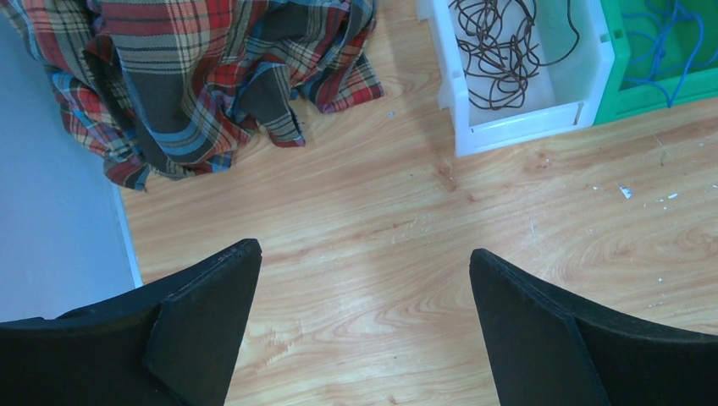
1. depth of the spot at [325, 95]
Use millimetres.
334 mm.
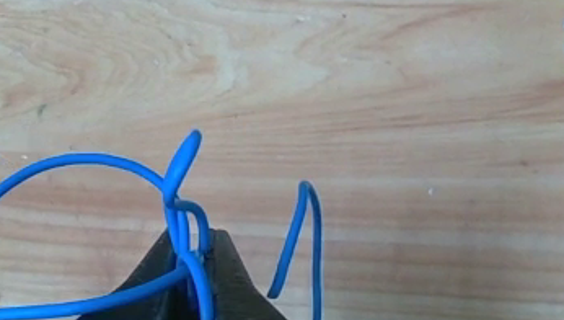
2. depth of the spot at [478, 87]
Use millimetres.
198 mm.
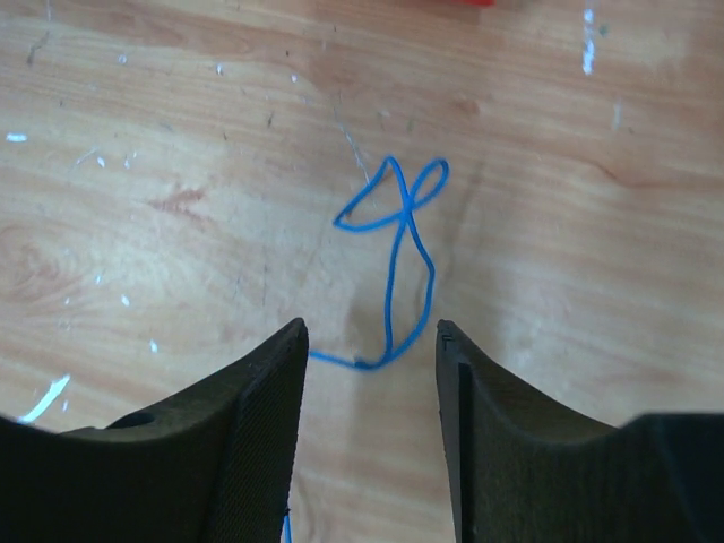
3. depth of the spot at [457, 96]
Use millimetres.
169 mm.
